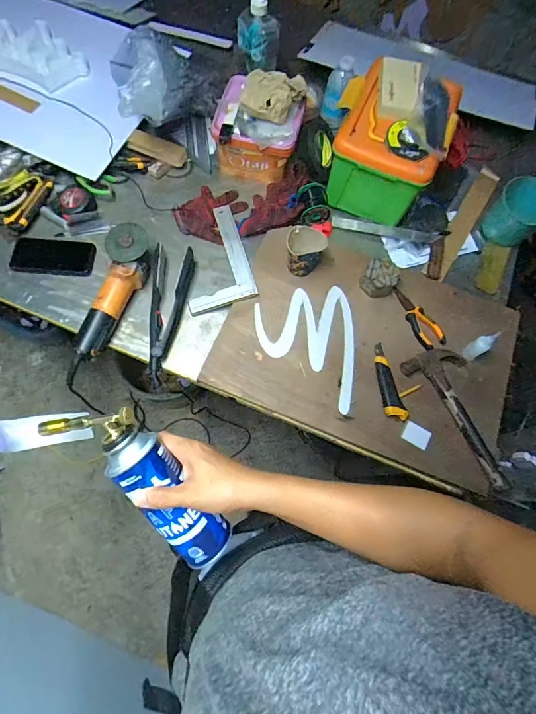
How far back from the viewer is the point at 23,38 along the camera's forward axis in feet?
3.102

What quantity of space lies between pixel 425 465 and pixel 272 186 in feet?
2.285

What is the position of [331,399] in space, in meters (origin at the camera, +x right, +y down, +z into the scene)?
(0.125, 0.084, 0.772)

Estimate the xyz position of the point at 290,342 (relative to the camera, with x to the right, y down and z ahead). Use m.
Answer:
(0.045, -0.030, 0.798)

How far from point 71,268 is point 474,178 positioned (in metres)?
1.047

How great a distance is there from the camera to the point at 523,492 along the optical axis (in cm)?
83.1

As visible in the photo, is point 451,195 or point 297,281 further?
point 451,195

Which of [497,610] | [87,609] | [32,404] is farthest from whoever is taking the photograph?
[32,404]

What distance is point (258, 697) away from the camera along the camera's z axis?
301 mm

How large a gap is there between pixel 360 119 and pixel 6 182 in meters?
0.771

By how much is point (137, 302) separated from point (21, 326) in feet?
2.876

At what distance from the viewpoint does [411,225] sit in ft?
3.106

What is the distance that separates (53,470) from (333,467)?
100.1 centimetres

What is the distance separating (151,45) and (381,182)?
505 millimetres

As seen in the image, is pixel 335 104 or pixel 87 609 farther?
pixel 87 609

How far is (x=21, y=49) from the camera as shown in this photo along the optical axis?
0.938 metres

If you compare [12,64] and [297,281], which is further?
[12,64]

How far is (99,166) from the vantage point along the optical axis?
88.8 centimetres

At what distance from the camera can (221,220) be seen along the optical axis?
899 mm

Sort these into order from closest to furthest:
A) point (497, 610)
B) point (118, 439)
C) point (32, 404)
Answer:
point (497, 610), point (118, 439), point (32, 404)

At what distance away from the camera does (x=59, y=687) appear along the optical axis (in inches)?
42.31

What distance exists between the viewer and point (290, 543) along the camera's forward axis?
0.520m

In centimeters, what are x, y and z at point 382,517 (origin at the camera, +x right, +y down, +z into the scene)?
(12.3, 17.1, 41.7)
